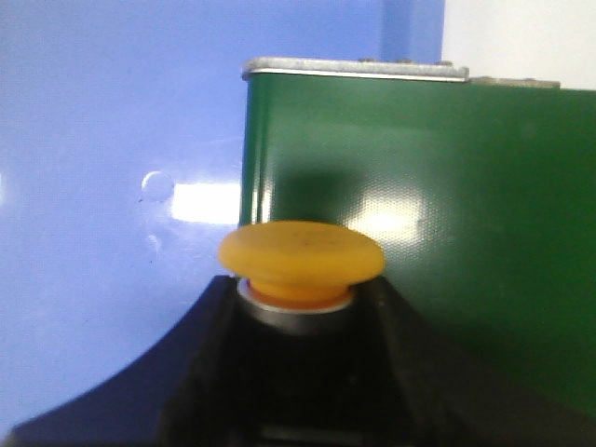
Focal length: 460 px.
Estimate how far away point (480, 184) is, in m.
0.168
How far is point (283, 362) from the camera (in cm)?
10.7
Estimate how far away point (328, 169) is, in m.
0.170
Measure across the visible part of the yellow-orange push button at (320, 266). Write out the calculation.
Actual span ≈ 4.2 cm
Edge pixels: (219, 260), (382, 270)
Span in pixels = √((382 − 219)² + (270 − 260)²) = 163 px
